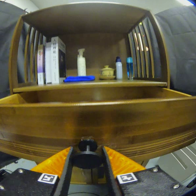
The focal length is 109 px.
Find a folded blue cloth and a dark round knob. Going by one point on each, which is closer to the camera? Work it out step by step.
Folded blue cloth: at (79, 79), depth ≈ 48.5 cm
Dark round knob: at (87, 154), depth ≈ 11.1 cm
Compare the depths: 11.1 < 48.5
Closer: dark round knob
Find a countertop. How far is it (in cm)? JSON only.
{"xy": [136, 83], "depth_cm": 29.1}
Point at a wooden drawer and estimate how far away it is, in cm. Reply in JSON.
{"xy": [91, 120], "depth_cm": 14.1}
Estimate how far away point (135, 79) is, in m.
0.555
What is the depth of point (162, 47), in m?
0.261
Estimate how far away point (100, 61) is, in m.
0.607
